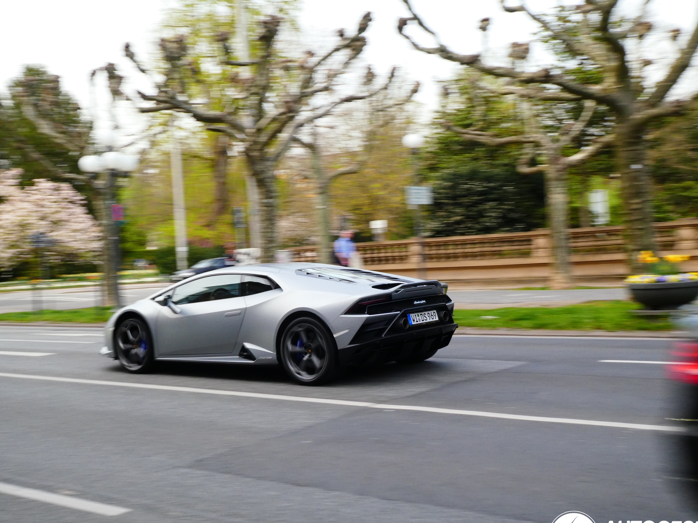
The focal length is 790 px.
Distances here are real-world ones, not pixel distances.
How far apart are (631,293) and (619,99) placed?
3846 millimetres

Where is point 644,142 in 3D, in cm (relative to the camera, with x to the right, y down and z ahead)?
(536, -216, 1431)

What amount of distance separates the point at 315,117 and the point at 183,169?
33901mm

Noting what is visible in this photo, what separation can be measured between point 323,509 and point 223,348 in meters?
4.74

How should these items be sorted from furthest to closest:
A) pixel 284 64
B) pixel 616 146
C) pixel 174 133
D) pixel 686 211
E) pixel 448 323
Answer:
pixel 174 133, pixel 686 211, pixel 284 64, pixel 616 146, pixel 448 323

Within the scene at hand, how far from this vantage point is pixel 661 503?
13.2 feet

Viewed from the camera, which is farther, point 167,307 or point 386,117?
point 386,117

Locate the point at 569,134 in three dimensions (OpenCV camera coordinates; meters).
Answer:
(6.46, -3.71, 23.12)

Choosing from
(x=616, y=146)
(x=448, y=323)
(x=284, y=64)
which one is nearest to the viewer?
(x=448, y=323)

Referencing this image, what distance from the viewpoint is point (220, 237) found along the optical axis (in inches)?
1904

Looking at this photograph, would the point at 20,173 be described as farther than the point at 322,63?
Yes

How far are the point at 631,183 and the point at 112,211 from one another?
12.6m

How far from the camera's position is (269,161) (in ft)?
63.7

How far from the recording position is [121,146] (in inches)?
949

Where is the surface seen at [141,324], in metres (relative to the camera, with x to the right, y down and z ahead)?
(-2.56, 0.79, 9.69)

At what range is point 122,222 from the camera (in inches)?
821

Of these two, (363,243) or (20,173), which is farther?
(20,173)

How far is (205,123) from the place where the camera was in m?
20.5

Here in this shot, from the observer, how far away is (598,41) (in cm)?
1573

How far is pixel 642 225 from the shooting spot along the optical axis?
14038 millimetres

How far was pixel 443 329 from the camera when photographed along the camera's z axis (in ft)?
28.2

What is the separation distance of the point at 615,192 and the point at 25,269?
142 ft

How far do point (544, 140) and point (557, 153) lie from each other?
0.54m
